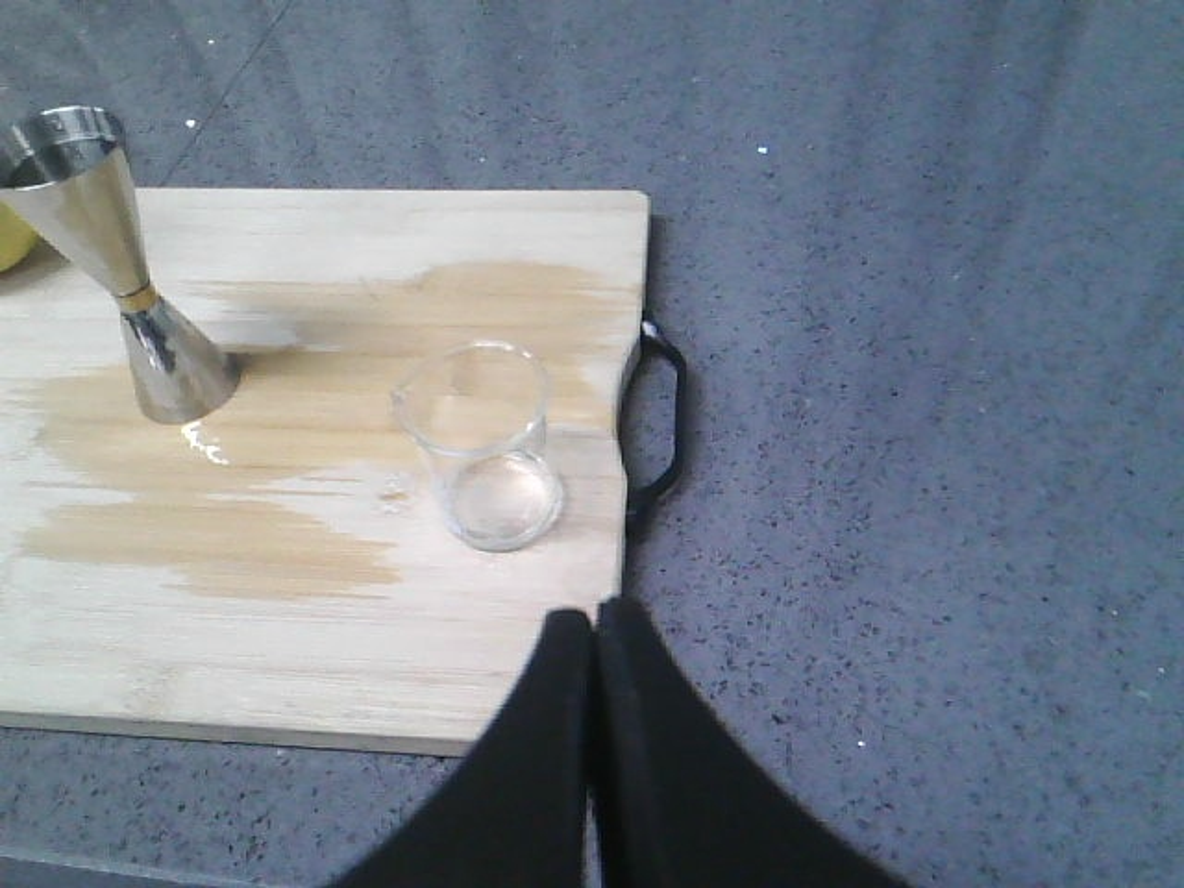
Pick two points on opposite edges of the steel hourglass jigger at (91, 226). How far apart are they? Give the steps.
Physical size ≈ 11.9 cm
Endpoints: (38, 115), (184, 420)
Size in pixels = √((184 - 38)² + (420 - 115)²) = 338 px
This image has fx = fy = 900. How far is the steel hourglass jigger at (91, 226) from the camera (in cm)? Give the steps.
Depth = focal length × physical size / size in pixels = 900 × 11.9 / 338 = 31.7 cm
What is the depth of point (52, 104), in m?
0.564
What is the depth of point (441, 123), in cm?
52.5
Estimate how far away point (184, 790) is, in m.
0.284
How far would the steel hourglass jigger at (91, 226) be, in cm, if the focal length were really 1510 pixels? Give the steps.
Depth = focal length × physical size / size in pixels = 1510 × 11.9 / 338 = 53.2 cm
